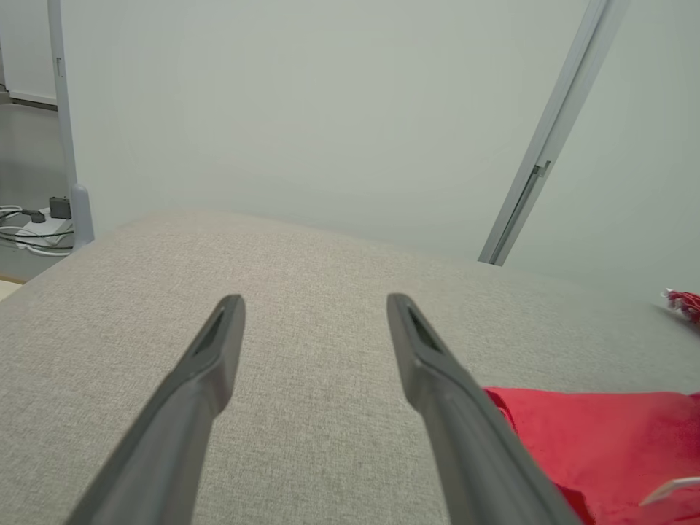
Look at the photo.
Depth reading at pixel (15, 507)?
5.5 inches.
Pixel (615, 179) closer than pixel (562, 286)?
No.
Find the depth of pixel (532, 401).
10.1 inches.
